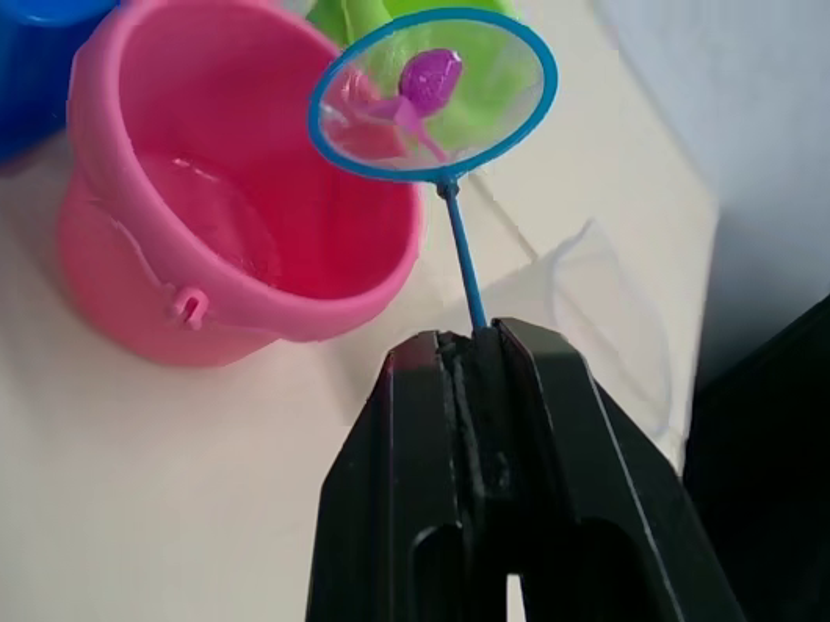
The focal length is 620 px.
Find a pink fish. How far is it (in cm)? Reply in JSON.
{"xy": [426, 80], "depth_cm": 18.4}
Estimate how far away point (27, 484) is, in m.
0.20
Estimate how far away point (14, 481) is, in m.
0.20
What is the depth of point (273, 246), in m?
0.27
